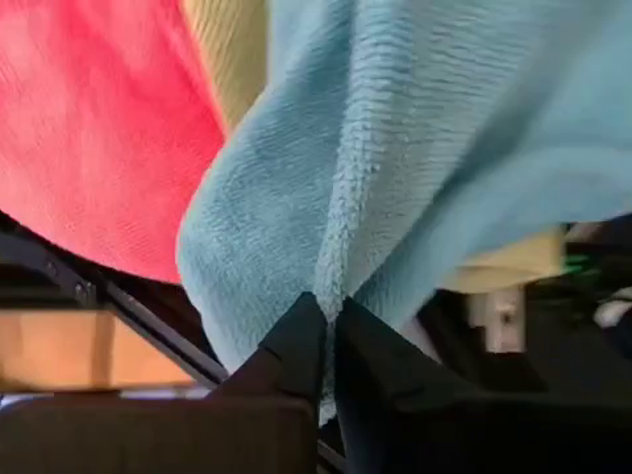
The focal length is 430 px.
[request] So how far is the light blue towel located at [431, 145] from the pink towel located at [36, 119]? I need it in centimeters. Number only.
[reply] 13
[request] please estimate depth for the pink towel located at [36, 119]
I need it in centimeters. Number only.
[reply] 14
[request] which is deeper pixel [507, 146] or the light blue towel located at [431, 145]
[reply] pixel [507, 146]
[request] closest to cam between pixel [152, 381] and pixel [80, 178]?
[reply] pixel [80, 178]
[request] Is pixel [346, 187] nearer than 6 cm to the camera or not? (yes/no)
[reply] No
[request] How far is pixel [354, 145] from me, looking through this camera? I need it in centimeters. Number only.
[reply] 10
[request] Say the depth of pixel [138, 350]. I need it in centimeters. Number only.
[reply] 32
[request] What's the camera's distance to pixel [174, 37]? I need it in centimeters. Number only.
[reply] 14
